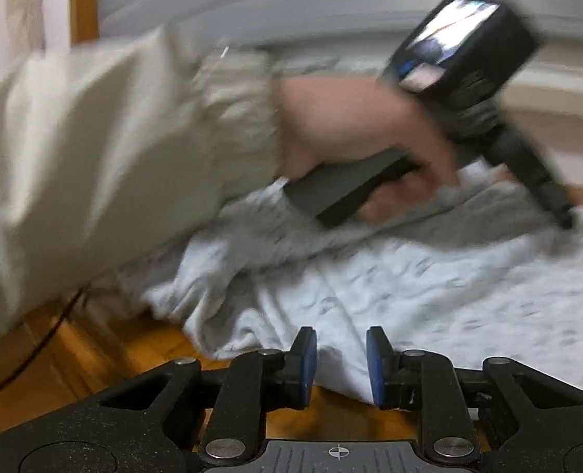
Need the camera-distance difference: pixel column 339, row 156 minus pixel column 309, row 451. In mm, please. In this image, pixel column 339, row 156 is behind pixel column 309, row 451 by roughly 154 millimetres.
Need the camera-distance difference: pixel column 345, row 63 minus pixel column 250, row 339. In mm, please. In this image, pixel column 345, row 63 is behind pixel column 250, row 339 by roughly 382 millimetres.
Estimate depth: pixel column 141, row 458. In mm, please. Pixel column 141, row 458 has a depth from the camera of 53 millimetres.
